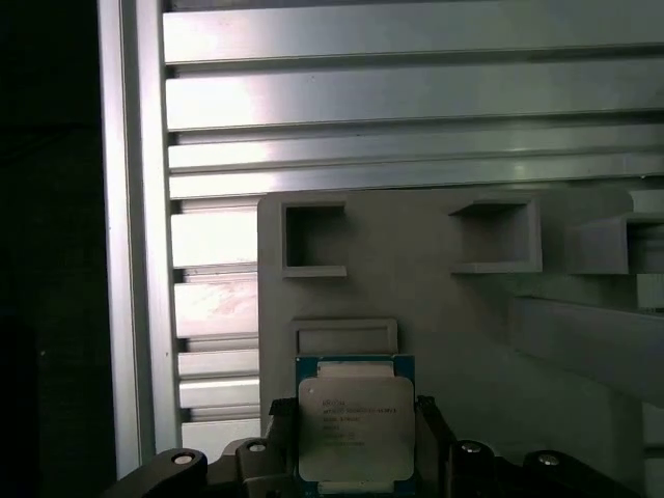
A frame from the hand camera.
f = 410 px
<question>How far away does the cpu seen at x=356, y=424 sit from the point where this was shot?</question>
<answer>~14.9 cm</answer>
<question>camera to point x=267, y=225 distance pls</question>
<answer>~23.3 cm</answer>
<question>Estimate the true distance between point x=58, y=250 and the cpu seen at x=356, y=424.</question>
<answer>~117.2 cm</answer>
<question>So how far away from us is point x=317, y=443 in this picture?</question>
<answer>~14.9 cm</answer>
